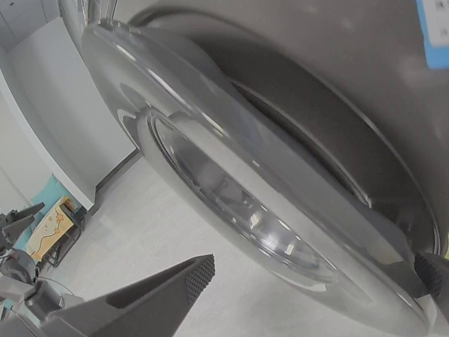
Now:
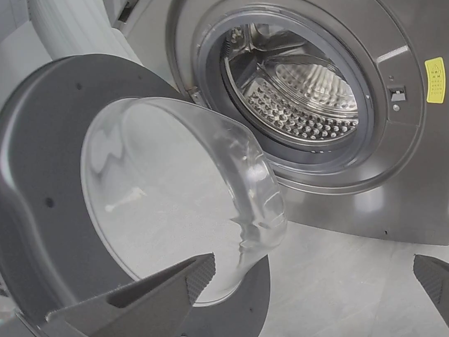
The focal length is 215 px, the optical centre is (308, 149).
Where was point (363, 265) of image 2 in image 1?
out of view
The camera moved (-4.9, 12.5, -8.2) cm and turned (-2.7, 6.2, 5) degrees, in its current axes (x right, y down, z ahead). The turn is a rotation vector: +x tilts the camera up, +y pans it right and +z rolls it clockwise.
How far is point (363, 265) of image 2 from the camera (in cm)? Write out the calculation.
Same point in image 1: out of view, so can't triangulate
Estimated depth ≈ 54.5 cm
